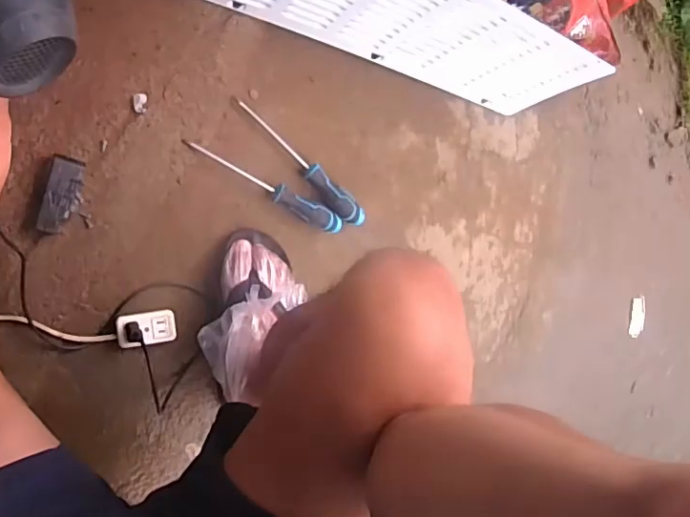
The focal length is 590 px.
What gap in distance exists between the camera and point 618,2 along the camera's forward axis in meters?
0.985

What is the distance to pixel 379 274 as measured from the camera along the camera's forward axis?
1.298ft

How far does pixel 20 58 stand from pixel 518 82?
0.840 meters

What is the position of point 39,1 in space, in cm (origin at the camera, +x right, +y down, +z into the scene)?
(-14.2, -12.2, 23.2)

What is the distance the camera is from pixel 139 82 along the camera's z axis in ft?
2.399

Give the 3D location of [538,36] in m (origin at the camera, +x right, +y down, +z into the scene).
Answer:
(0.298, -0.306, 0.787)

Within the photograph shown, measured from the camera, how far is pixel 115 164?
723 millimetres

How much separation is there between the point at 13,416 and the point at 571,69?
2.949 ft

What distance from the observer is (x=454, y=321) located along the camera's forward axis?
405 millimetres

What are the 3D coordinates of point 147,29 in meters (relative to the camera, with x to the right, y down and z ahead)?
(-0.265, -0.316, 0.734)

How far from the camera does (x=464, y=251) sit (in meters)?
1.016

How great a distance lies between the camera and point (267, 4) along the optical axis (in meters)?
0.765

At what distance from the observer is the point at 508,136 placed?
105.9 cm

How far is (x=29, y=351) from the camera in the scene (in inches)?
27.93
